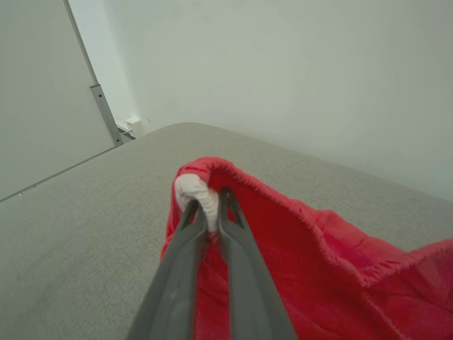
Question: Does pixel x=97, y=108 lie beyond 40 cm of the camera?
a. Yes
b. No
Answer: a.

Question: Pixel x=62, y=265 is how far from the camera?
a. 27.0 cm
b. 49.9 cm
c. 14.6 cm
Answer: a.

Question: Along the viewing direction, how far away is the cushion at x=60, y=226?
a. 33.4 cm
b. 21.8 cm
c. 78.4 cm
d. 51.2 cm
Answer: a.

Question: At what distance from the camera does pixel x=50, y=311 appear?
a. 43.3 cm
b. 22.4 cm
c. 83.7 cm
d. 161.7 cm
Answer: b.

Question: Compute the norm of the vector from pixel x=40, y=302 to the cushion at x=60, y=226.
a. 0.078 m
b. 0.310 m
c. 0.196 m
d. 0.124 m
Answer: d.

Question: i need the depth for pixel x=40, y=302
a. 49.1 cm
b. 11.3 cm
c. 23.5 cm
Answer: c.

